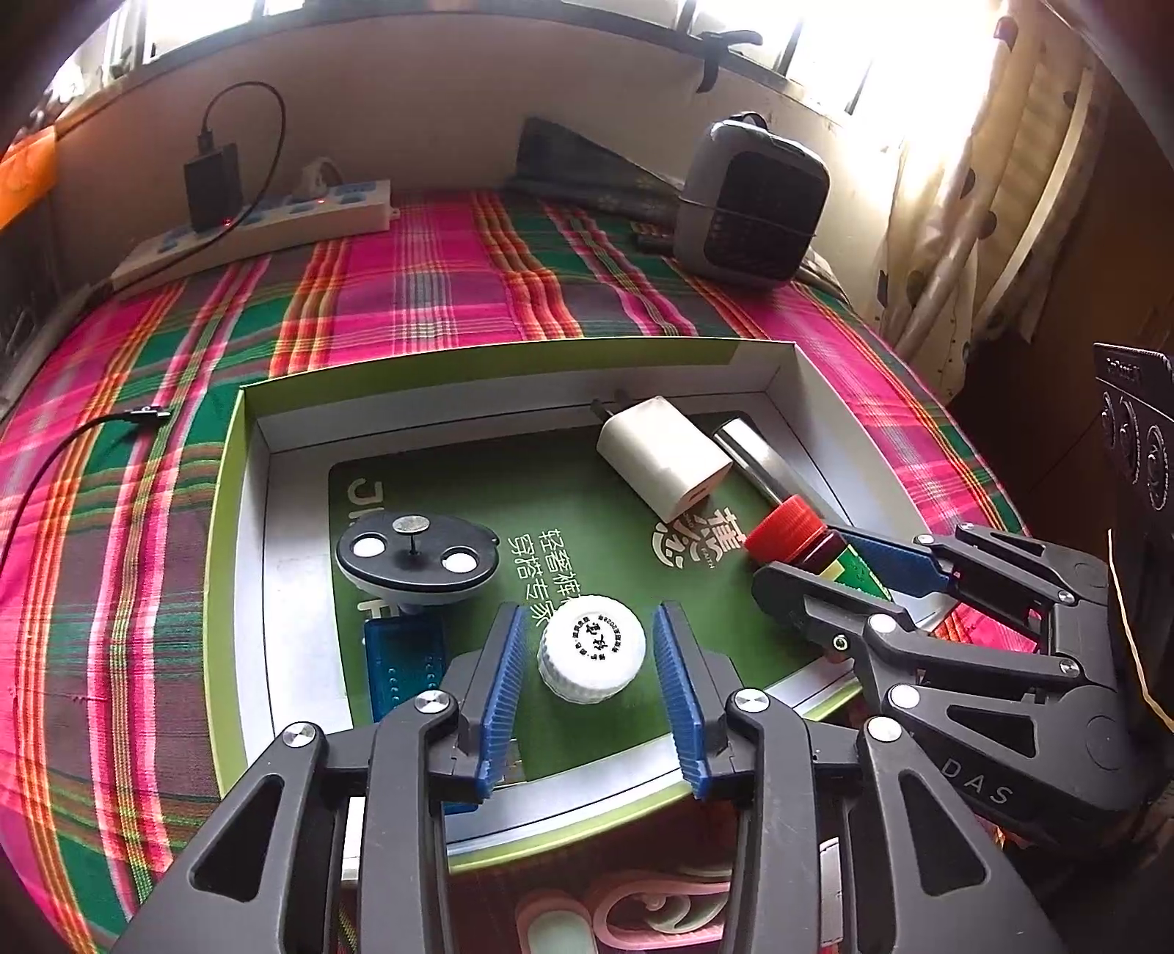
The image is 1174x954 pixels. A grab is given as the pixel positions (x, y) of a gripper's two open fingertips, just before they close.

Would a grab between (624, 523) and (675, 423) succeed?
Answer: Yes

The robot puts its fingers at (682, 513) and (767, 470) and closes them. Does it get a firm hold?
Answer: No

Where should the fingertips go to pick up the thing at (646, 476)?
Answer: [[636, 534], [736, 484]]

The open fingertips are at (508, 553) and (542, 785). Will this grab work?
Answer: No

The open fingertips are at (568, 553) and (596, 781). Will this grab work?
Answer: Yes

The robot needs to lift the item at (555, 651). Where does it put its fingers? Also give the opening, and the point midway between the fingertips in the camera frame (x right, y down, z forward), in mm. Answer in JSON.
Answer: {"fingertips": [[510, 672], [646, 646]], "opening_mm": 41, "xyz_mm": [-1, 46, 122]}

